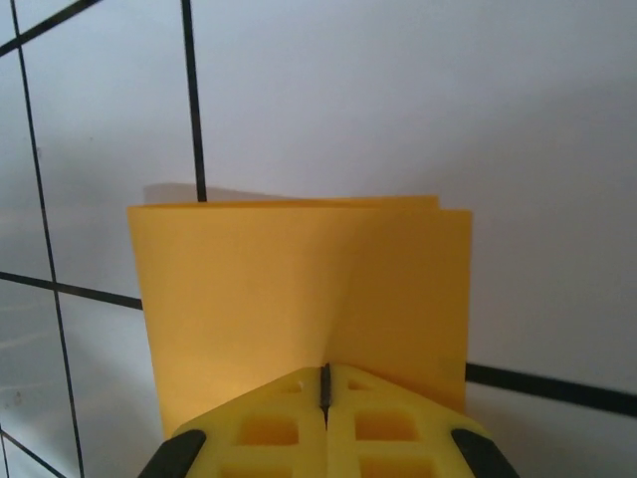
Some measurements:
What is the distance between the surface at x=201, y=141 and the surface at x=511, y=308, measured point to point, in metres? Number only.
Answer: 0.085
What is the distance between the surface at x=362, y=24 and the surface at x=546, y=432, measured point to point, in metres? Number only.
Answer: 0.084
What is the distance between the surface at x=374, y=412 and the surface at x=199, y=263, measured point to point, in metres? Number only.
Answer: 0.061
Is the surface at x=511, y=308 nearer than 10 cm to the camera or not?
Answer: Yes.
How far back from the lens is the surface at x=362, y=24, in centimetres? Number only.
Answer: 7.8
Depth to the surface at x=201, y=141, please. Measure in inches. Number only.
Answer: 4.2
